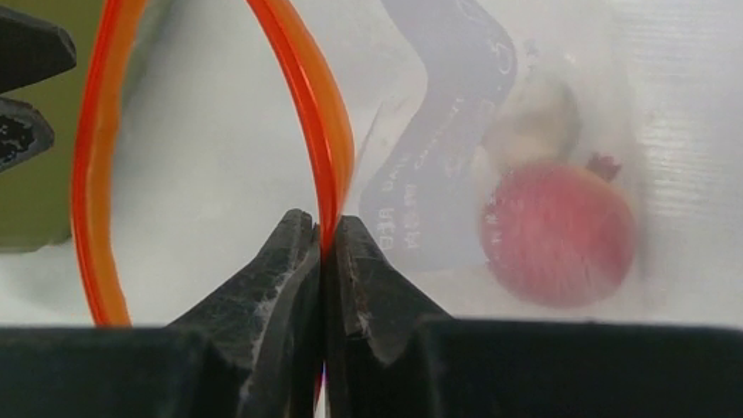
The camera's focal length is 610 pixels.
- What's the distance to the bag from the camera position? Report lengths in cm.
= 41.0
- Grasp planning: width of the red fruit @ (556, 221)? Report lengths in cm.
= 8.4
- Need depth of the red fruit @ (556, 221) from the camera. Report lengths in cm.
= 34.6
